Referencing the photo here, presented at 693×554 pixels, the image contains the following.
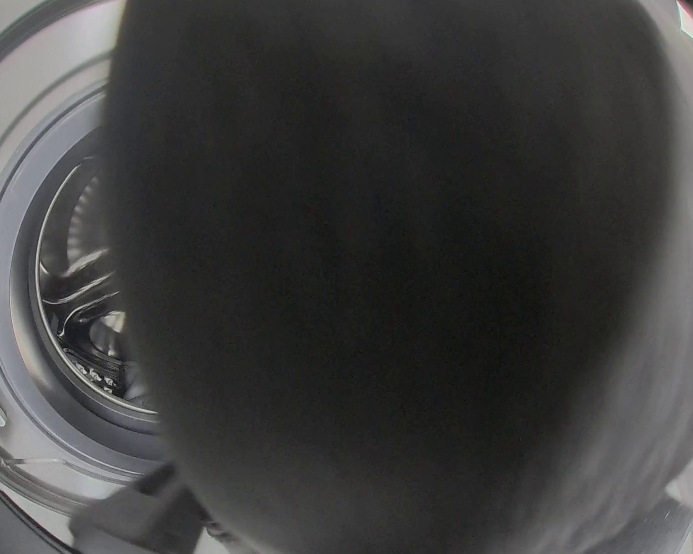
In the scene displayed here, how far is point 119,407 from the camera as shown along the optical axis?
133 mm

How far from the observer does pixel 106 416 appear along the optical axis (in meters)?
0.112

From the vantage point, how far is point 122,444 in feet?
0.341

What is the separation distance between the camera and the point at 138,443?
12.0cm
